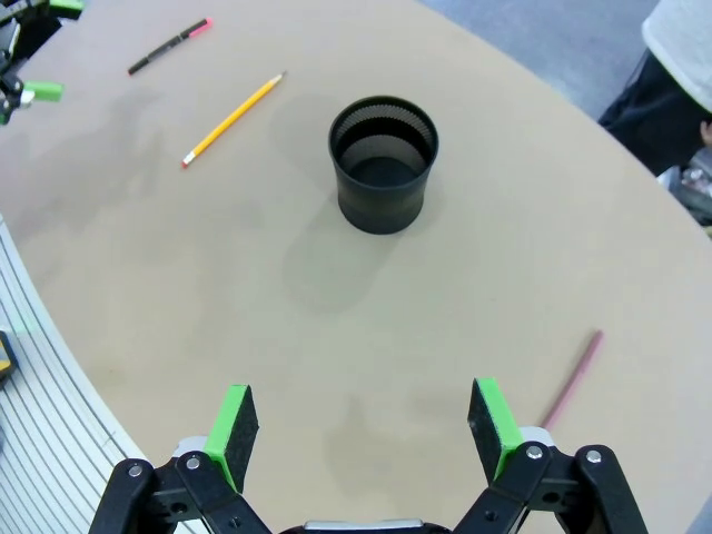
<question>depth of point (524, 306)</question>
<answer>35.3 cm.</answer>
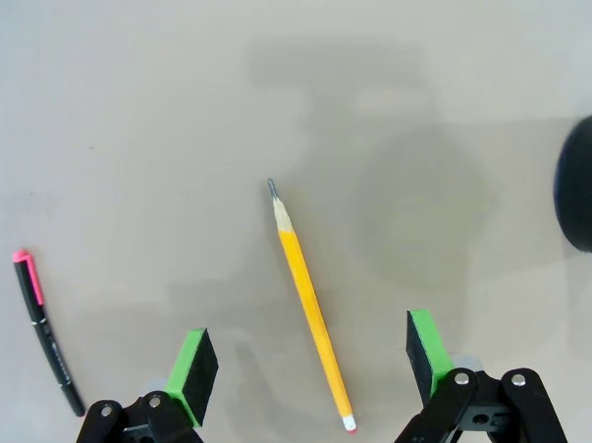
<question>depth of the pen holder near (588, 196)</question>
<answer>13.0 cm.</answer>
